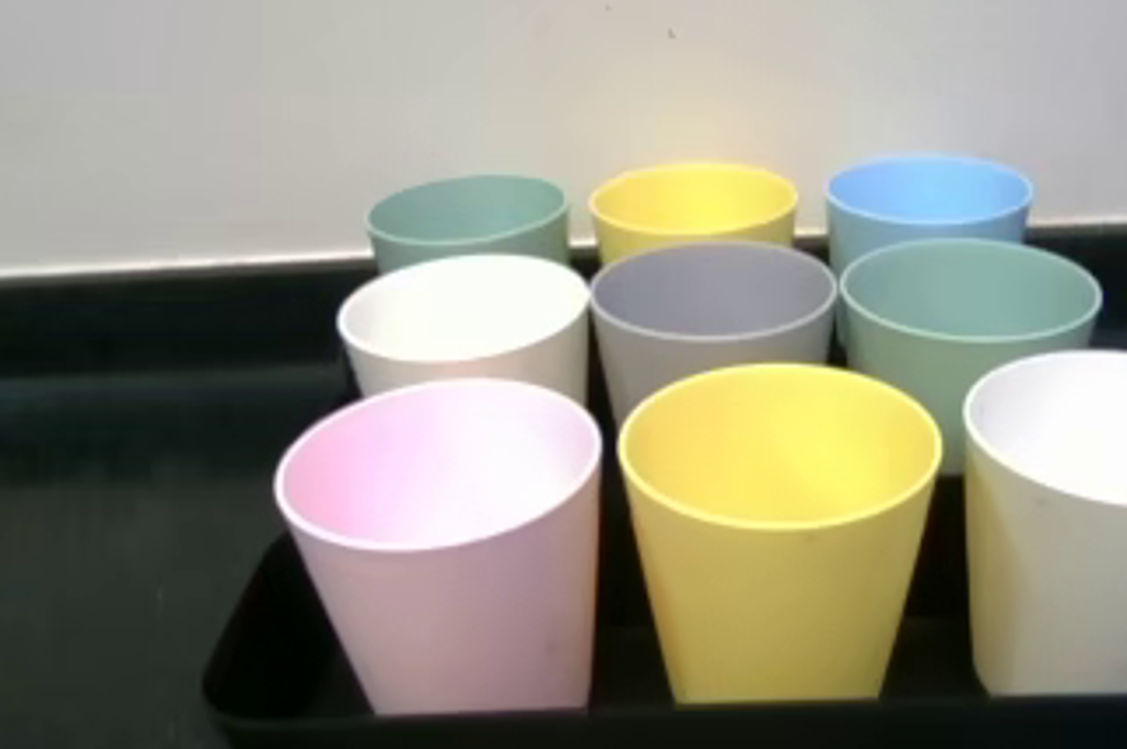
Exceeds 1 inch in width: the pink cup at <442, 477>? Yep
What width must the gripper clear to close on the yellow cup at <775, 453> in inches? 2.5
how far the yellow cup at <775, 453> from the grey cup at <705, 306>
Use inches. 3.4
Find the distance between the grey cup at <705, 306> and the camera. Use inches. 14.6
